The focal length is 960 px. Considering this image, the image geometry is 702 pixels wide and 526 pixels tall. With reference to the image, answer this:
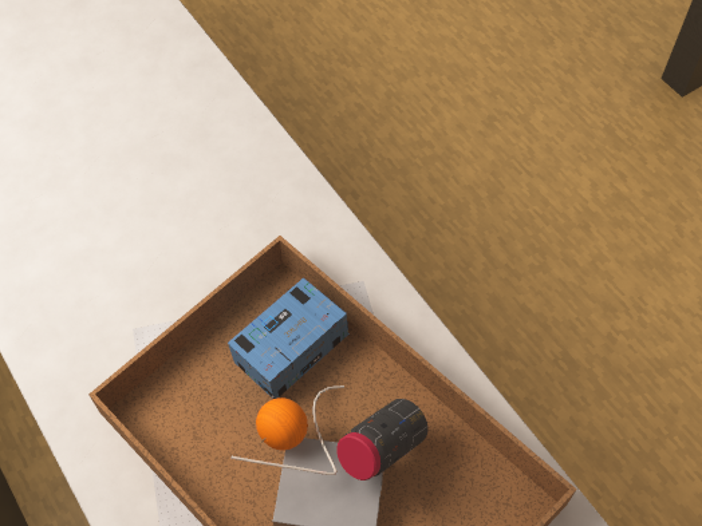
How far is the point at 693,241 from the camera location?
2.74 meters

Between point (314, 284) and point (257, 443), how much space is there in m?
0.28

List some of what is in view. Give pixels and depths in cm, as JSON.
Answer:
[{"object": "jar", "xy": [382, 439], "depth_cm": 131.4}, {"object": "box", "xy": [288, 337], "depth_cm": 147.0}]

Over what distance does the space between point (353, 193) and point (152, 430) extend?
148.1cm

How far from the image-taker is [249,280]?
61.82 inches

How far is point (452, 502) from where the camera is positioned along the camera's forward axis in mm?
1409

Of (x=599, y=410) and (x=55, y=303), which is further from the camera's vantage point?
(x=599, y=410)

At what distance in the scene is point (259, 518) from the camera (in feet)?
4.58

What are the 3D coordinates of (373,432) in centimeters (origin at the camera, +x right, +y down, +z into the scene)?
(3.0, 23.4, 131.5)

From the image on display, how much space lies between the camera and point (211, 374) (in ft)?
4.97

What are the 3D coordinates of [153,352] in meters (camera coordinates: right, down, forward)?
(-0.309, 0.140, 1.476)

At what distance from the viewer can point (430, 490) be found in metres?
1.42

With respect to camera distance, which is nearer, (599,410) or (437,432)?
(437,432)

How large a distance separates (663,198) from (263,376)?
1750 millimetres

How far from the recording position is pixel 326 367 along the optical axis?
4.991 feet

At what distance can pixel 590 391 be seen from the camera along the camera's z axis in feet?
8.23

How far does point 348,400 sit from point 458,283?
123.3 cm
